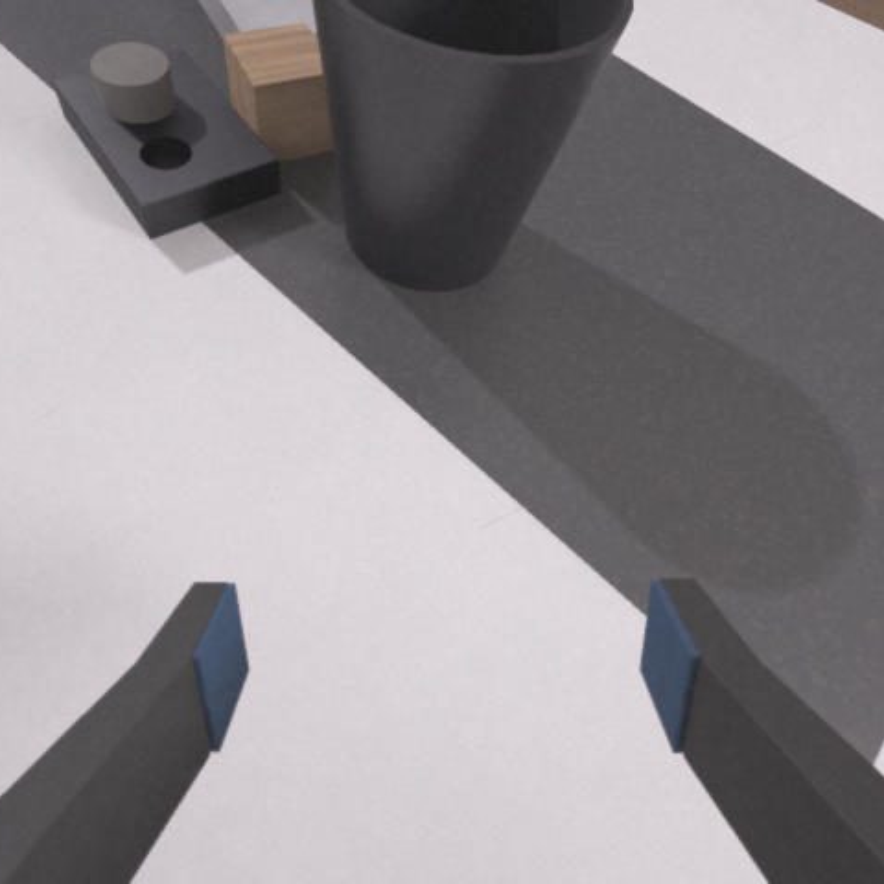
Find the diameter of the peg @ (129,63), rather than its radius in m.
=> 0.027 m
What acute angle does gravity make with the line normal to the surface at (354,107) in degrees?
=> 82 degrees
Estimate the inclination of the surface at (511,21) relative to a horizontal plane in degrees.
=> 81 degrees
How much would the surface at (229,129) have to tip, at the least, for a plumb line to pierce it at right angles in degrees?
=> 0 degrees
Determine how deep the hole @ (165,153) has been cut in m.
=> 0.007 m
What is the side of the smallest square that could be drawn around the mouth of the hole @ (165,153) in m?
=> 0.018 m
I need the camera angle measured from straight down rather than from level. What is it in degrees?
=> 31 degrees
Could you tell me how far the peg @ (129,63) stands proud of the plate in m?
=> 0.015 m
